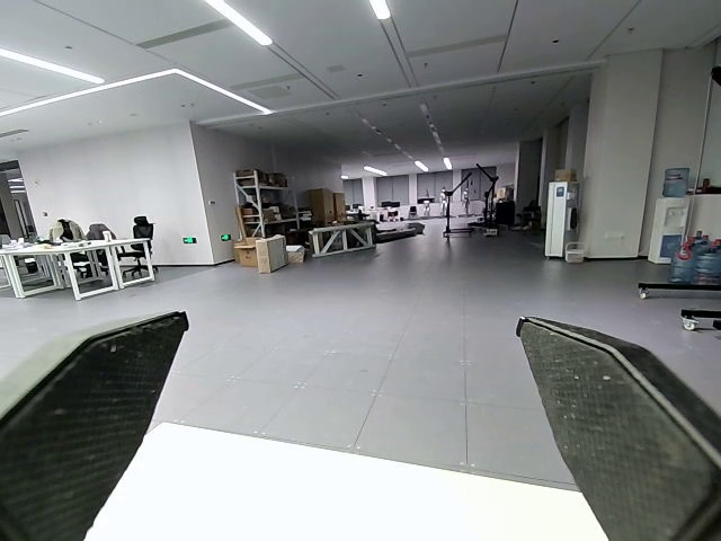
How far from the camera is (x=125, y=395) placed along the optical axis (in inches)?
2.87

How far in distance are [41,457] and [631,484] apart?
0.095m

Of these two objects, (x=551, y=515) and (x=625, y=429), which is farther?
(x=551, y=515)

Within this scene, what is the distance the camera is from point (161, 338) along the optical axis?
0.086 m

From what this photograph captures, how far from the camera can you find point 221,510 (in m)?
0.401

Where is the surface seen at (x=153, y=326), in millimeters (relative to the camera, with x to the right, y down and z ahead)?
(-50, 8, 84)

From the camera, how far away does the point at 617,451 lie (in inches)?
2.44

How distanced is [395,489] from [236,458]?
0.229 metres

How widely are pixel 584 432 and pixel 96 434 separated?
0.096 m

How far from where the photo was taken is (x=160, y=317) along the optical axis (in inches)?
3.42

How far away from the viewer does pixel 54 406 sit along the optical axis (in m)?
0.054

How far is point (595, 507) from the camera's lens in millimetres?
68

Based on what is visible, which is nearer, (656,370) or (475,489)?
(656,370)

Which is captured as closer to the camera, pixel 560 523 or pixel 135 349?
pixel 135 349

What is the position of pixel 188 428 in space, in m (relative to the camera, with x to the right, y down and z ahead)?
(-0.277, 0.215, 0.553)

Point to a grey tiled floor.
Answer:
(383, 349)

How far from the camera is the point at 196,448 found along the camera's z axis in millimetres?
509

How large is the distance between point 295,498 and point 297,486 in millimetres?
18
